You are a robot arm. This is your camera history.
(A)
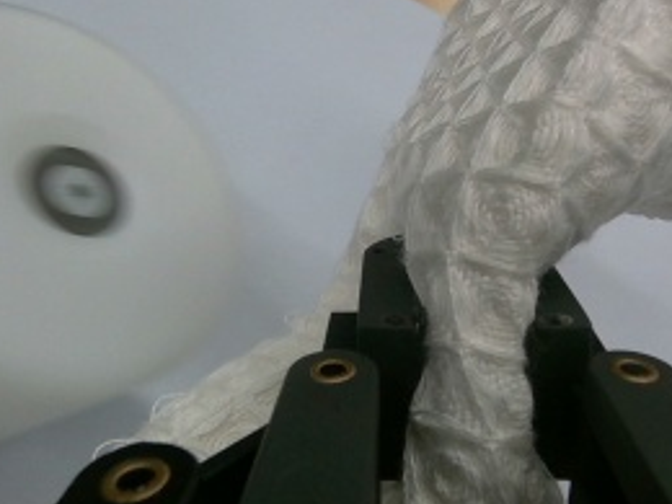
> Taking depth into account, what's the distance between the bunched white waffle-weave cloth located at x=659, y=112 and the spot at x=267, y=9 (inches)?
Looks like 14.6 inches.
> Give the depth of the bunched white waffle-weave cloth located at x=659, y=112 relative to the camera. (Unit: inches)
Maybe 2.7 inches.
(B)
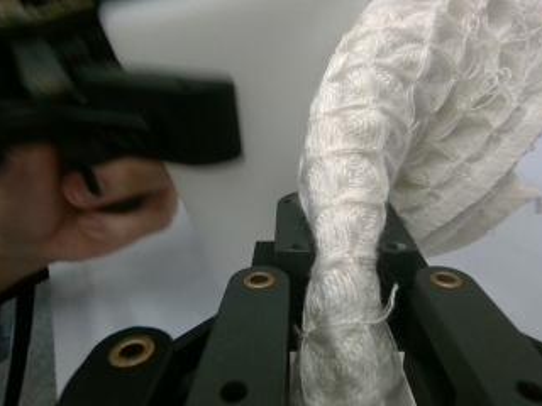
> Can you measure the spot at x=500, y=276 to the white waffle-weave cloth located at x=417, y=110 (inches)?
Just about 5.2 inches.
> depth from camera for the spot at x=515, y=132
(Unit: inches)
The depth is 3.7 inches.
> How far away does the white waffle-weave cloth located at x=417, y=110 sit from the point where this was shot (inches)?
Approximately 3.5 inches.
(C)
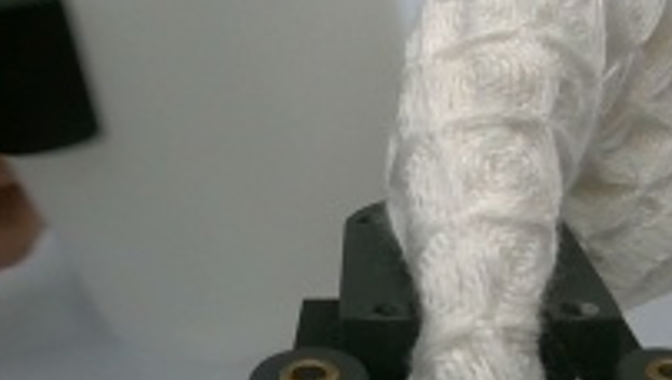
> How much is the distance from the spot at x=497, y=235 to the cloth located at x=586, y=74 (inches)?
It comes to 0.9 inches.
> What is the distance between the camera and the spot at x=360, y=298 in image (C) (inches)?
About 3.3 inches from the camera.
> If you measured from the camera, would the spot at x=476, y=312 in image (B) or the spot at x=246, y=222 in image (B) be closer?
That's the spot at x=476, y=312 in image (B).
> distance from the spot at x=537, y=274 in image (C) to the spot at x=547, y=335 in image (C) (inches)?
0.3 inches
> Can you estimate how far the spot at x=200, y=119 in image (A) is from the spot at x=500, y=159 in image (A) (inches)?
Roughly 10.3 inches in a straight line.
